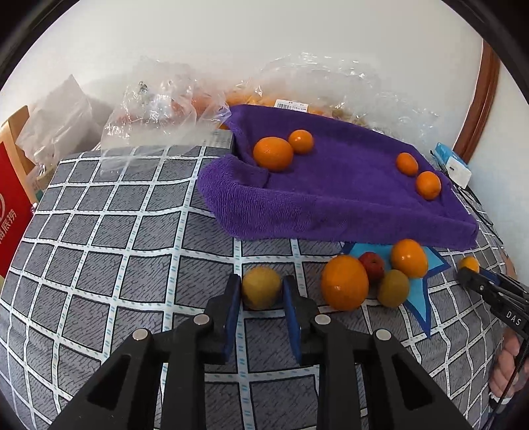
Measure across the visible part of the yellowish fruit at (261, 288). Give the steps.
True size ≈ 2.6 cm
Edges: (261, 265), (261, 310)
Apparent size = 310 - 265 = 45 px
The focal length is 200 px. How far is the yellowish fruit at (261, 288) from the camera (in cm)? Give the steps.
Distance from the camera = focal length × true size / apparent size = 200 × 2.6 / 45 = 11.6 cm
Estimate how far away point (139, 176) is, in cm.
17.6
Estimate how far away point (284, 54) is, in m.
0.301
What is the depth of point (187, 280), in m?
0.118
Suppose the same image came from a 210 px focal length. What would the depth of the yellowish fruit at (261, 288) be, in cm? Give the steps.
Distance from the camera = focal length × true size / apparent size = 210 × 2.6 / 45 = 12.1 cm
